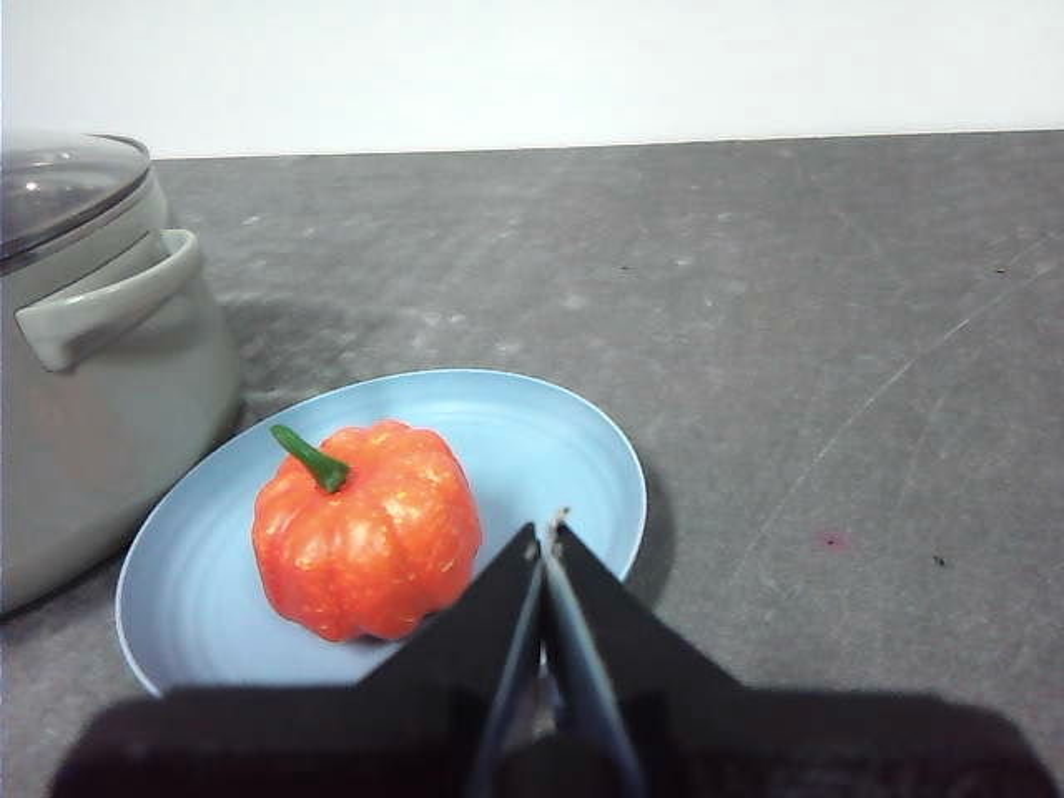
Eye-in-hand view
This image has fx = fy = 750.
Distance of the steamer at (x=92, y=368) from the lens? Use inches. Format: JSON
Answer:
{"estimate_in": 10.9}
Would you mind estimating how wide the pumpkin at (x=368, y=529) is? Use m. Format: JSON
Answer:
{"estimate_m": 0.074}
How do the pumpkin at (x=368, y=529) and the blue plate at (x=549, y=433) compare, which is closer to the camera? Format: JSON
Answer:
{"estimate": "pumpkin"}
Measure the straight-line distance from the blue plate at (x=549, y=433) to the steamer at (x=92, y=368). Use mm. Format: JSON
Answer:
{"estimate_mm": 185}
